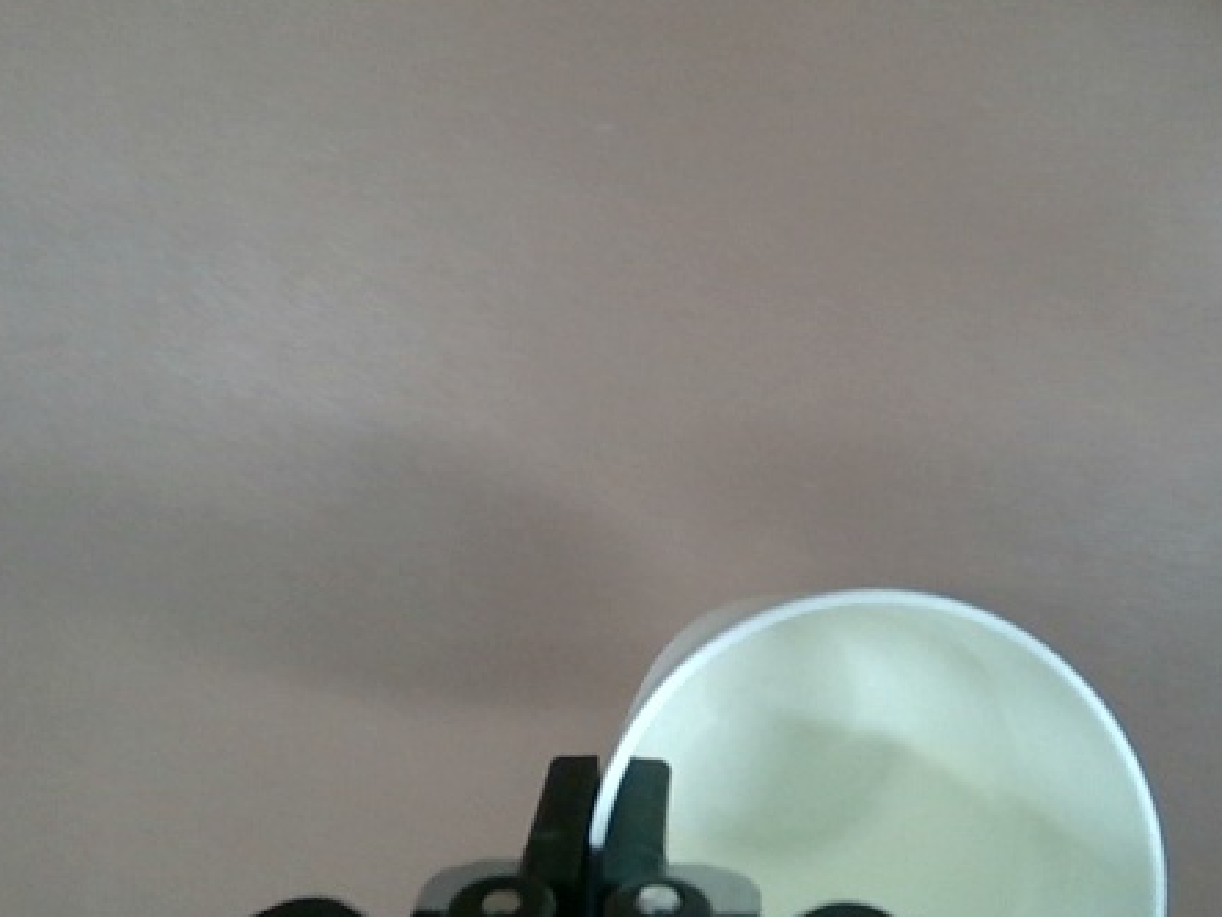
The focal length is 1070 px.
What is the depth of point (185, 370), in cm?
30.1
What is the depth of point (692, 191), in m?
0.304
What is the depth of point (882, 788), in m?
0.207
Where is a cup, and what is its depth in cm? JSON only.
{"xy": [887, 747], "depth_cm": 20.6}
